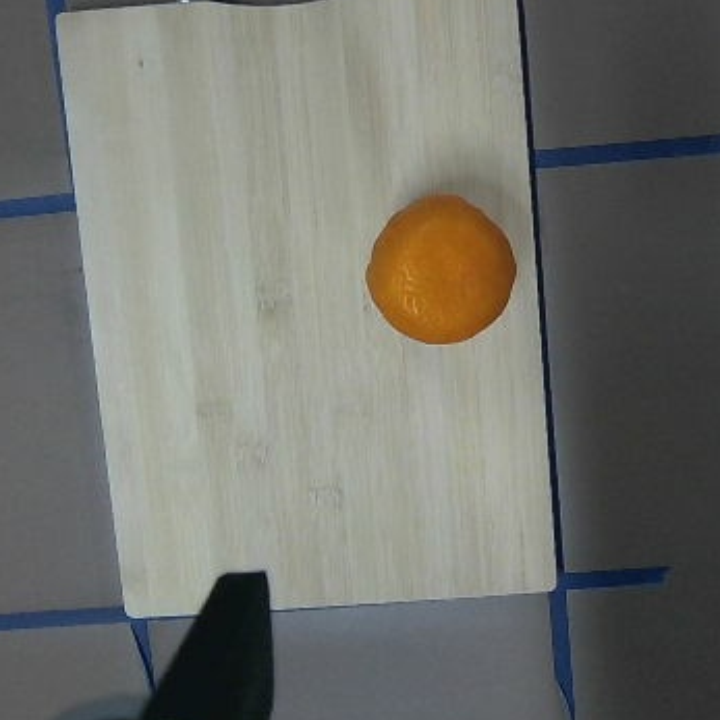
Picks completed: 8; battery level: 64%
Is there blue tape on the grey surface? Yes, there is.
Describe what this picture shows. A round orange fruit sits on a pale wooden board, which lies on a grey surface marked with blue tape, with a dark gripper finger at the bottom edge.
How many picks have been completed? 8 picks have been completed.
Would the hand remain short of the orange at (440, 270) following a 400 mm forward move along its axis? No.
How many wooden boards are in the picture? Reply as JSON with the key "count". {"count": 1}
Determine whether the orange at (440, 270) is positioned to the right of the gripper in the frame. No.
